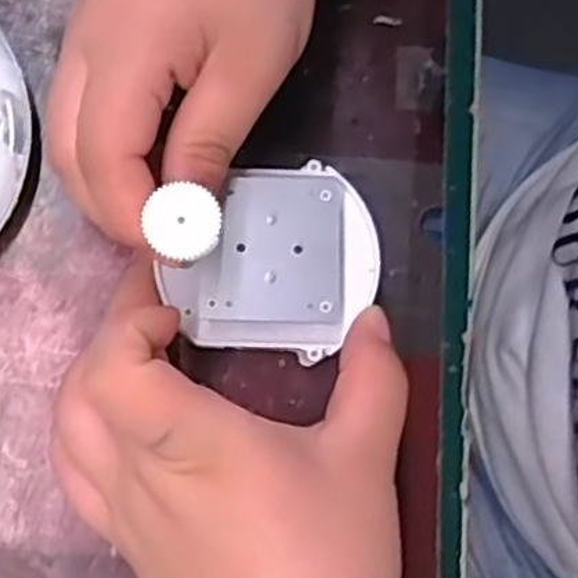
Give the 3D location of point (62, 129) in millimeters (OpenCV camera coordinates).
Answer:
(-62, -44, 221)

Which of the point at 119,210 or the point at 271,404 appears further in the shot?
the point at 271,404

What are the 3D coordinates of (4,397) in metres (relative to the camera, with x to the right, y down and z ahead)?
(-0.096, 0.037, 0.275)

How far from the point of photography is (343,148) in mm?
304

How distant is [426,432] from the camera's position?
0.297 m

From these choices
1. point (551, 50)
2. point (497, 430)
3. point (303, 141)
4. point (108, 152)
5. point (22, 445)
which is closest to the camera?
point (108, 152)

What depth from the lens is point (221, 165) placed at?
0.234m

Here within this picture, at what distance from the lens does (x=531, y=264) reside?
0.422 m

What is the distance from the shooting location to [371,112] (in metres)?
0.306

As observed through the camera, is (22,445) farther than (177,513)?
Yes

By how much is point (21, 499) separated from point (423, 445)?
0.447 ft

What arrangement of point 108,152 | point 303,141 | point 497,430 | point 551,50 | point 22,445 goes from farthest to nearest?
point 551,50, point 497,430, point 303,141, point 22,445, point 108,152

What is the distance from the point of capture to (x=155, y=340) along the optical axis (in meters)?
0.227

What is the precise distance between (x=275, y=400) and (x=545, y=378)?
0.475ft

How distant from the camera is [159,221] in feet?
0.689

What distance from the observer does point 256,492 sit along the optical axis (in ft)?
0.721

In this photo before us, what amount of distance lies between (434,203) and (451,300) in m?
0.035

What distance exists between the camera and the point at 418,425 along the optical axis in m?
0.297

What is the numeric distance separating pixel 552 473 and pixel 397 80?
18.5 cm

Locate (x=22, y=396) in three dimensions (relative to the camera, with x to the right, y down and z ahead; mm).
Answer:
(-90, 36, 276)

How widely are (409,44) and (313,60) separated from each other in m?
0.036

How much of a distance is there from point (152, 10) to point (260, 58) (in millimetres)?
34

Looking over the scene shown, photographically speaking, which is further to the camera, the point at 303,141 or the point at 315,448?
the point at 303,141
